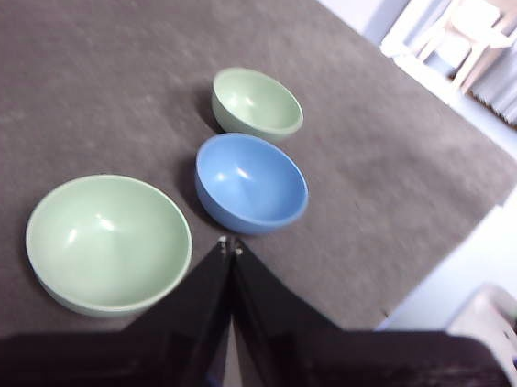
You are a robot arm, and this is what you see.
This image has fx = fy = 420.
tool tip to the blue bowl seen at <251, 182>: 16 inches.
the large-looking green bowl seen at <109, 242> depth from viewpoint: 16 inches.
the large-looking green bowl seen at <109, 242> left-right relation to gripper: Left.
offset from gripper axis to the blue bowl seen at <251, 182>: 1 inch to the right; 5 inches down.
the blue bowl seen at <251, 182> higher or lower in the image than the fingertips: Higher.
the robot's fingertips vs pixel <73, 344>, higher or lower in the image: Higher.
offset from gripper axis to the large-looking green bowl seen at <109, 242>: 5 inches to the left; 6 inches down.
